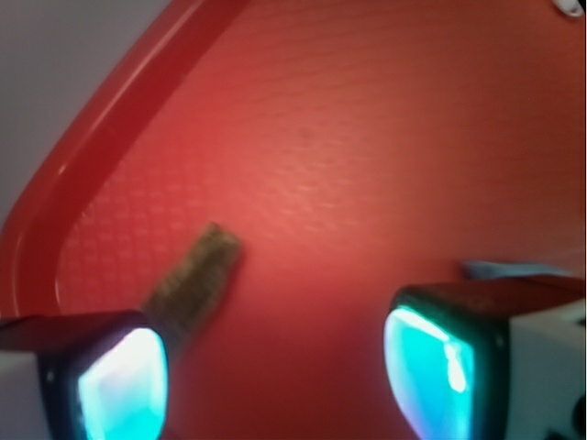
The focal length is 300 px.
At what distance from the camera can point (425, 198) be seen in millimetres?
123

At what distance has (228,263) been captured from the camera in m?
0.125

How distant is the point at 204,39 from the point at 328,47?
5.6cm

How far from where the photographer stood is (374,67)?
0.422ft

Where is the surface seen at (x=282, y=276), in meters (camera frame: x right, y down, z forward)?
(0.002, 0.021, 0.124)

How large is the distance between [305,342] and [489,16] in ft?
0.554

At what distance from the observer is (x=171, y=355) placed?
12.3cm

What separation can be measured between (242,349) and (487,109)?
145mm

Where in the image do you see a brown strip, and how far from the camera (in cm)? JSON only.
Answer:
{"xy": [194, 285], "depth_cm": 12.4}

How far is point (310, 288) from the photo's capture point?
0.403ft

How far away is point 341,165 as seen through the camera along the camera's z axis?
126 millimetres

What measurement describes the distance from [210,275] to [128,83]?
0.310 ft

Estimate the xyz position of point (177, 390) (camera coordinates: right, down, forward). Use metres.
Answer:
(-0.042, 0.069, 0.123)

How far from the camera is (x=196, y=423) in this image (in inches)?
4.77

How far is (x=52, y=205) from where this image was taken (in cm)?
13.0
